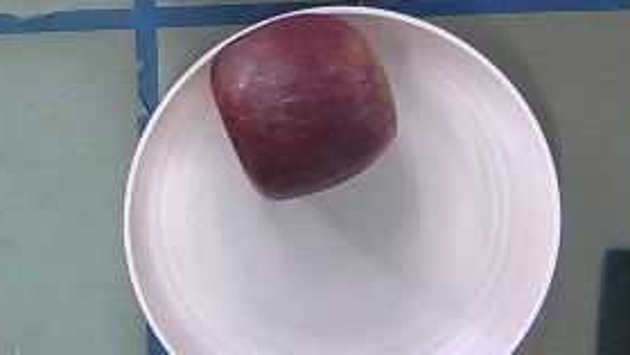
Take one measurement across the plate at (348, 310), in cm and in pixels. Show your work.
Physical size ≈ 19.7 cm
Edge pixels: (125, 220), (558, 220)
Apparent size = 558 − 125 = 433 px
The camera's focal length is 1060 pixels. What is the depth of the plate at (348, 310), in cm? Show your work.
Depth = focal length × physical size / apparent size = 1060 × 19.7 / 433 = 48.2 cm
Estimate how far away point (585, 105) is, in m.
0.500
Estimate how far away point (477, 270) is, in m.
0.498
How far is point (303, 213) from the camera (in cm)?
50.0
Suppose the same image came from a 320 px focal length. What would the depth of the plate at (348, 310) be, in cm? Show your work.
Depth = focal length × physical size / apparent size = 320 × 19.7 / 433 = 14.6 cm
